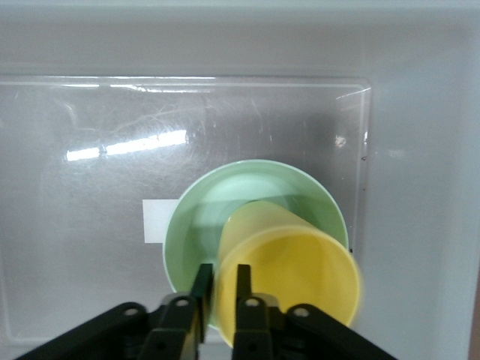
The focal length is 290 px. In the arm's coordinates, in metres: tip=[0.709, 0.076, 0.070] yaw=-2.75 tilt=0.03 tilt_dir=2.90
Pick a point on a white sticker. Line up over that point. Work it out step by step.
White sticker: at (151, 220)
Going straight down, the gripper lands at: (224, 293)
Error right in the image ≈ -0.058 m
Error up in the image ≈ 0.027 m
Image right, in the arm's axes = (cos(yaw), sin(yaw)) = (cos(-2.75), sin(-2.75)) = (-0.924, -0.382)
Image up, in the arm's axes = (-sin(yaw), cos(yaw)) = (0.382, -0.924)
Move = error right × image right + error up × image up = -0.058 × (-0.924, -0.382) + 0.027 × (0.382, -0.924) = (0.064, -0.003) m
Goal = tip + move = (0.709, 0.076) + (0.064, -0.003) = (0.773, 0.073) m
Length of the move = √(0.064² + (-0.003)²) = 0.064 m
Lined up before moving (within 0.02 m)? 0.064 ≥ 0.02, so no
